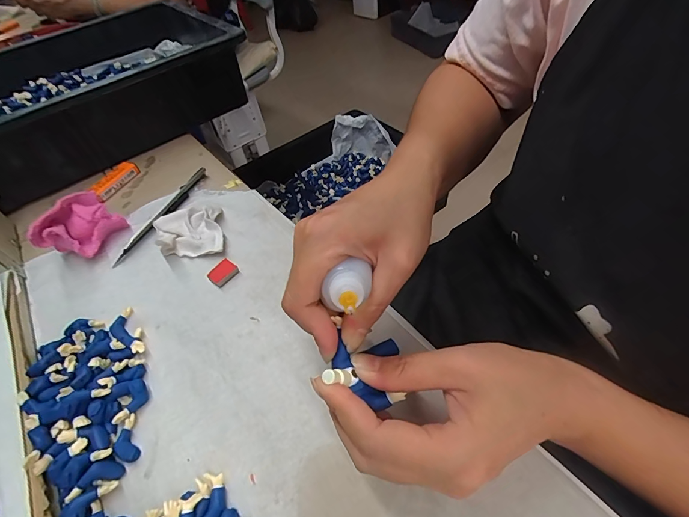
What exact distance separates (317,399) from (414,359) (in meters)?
0.084

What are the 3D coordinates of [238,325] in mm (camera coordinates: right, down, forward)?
(-80, 51, 270)

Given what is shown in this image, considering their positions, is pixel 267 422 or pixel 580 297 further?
pixel 267 422

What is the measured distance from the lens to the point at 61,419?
22.1 centimetres

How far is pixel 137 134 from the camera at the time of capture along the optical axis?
17.74 inches

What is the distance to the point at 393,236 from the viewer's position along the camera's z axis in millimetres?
179

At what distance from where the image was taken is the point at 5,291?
0.970 feet

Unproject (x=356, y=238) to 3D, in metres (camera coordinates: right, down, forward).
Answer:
(0.006, -0.009, 0.170)

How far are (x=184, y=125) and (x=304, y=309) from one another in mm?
413

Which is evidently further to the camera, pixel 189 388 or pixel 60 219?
pixel 60 219

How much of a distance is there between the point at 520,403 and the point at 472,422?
0.92 inches

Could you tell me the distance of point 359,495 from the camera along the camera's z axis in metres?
0.191

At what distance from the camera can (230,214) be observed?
0.356 metres

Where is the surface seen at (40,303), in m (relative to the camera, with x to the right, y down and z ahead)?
(-0.264, 0.039, 0.311)

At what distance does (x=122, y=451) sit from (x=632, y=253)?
304 mm

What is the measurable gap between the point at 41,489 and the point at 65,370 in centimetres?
7.5

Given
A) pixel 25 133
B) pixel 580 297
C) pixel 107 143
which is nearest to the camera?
pixel 580 297

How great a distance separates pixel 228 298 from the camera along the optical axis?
0.951ft

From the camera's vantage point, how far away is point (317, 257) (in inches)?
6.57

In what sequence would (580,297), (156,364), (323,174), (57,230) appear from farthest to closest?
(323,174) > (57,230) > (156,364) > (580,297)

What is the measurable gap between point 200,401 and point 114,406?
53 mm

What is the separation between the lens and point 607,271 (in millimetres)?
188
